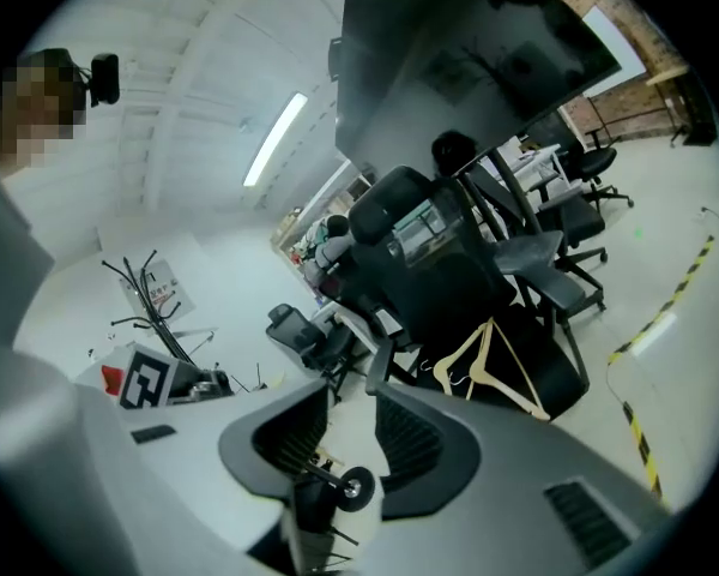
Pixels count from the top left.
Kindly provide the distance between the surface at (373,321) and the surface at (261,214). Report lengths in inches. Approximately 109in.
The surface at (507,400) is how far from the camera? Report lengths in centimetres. I'd say 36cm.
